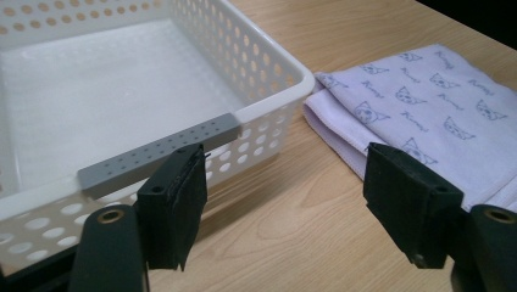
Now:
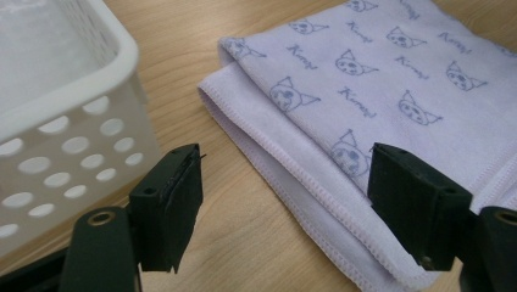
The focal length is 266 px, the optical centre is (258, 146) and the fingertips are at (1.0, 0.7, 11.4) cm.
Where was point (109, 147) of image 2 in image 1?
[271, 132]
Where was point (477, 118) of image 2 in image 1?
[500, 138]
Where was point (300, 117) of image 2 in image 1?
[378, 127]
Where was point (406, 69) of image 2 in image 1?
[447, 103]
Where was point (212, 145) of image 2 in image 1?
[311, 144]
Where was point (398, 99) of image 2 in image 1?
[443, 121]
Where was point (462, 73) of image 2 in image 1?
[488, 108]
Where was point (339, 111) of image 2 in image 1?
[403, 125]
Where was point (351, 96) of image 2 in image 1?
[410, 117]
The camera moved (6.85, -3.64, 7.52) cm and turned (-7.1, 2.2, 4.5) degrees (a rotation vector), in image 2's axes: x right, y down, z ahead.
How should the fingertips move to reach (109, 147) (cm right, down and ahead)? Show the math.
In image 1: (271, 132)
Lens distortion: small
With the camera's turn undone = (271, 132) rotated by (7.1, -2.2, -4.5) degrees = (258, 98)
Shift in x = 258 - 109 = 149 px
Pixels from centre = 258 - 258 = 0 px
Depth = (focal length * move right - pixels from centre * move ahead) / shift = (266 * 6.85 - 0 * 7.52) / 149 = (1822.1 - 0) / 149 = 1822.1 / 149 = 12.2 cm
Right of the camera = (x - centre x) * depth / focal length = (109 - 258) * 12.2 / 266 = -6.8 cm
Down from the camera = (y - centre y) * depth / focal length = (147 - 146) * 12.2 / 266 = 0.0 cm
From the fingertips = (right, down, depth) - fingertips = (-6.8, 0.0, 12.2) - (1.0, 0.7, 11.4) = (-7.8, -0.7, 0.8) cm
Is that point where the fingertips would close? no
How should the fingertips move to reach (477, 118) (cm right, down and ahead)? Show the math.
In image 1: (500, 138)
Lens distortion: small
With the camera's turn undone = (500, 138) rotated by (7.1, -2.2, -4.5) degrees = (483, 87)
Shift in y = 87 - 118 = -31 px
Pixels from centre = 87 - 146 = -59 px
Depth = (focal length * move down - pixels from centre * move ahead) / shift = (266 * (-3.64) - (-59) * 7.52) / (-31) = (-968.24 - (-443.68)) / (-31) = -524.56 / (-31) = 16.9 cm
Right of the camera ≈ 14.1 cm
Down from the camera ≈ -1.8 cm
From the fingertips = (right, down, depth) - fingertips = (14.1, -1.8, 16.9) - (1.0, 0.7, 11.4) = (13.1, -2.5, 5.5) cm
Is that point where the fingertips would close? no
